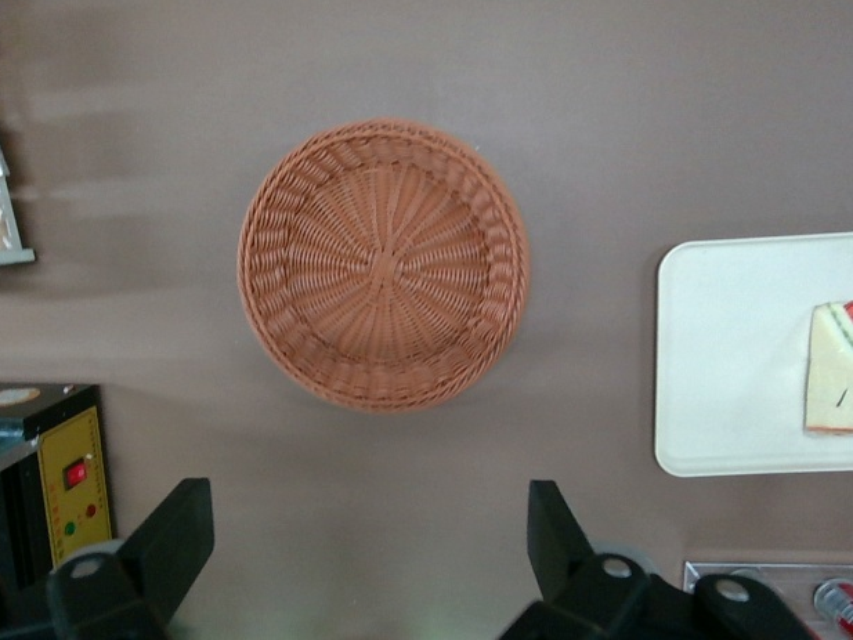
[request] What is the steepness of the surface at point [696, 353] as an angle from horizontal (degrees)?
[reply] 1
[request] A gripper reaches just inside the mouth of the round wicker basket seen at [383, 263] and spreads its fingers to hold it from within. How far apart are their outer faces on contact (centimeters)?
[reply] 27.5
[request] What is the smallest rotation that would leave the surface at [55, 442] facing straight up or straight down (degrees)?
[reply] 90
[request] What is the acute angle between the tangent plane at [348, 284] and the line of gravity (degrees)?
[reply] 89
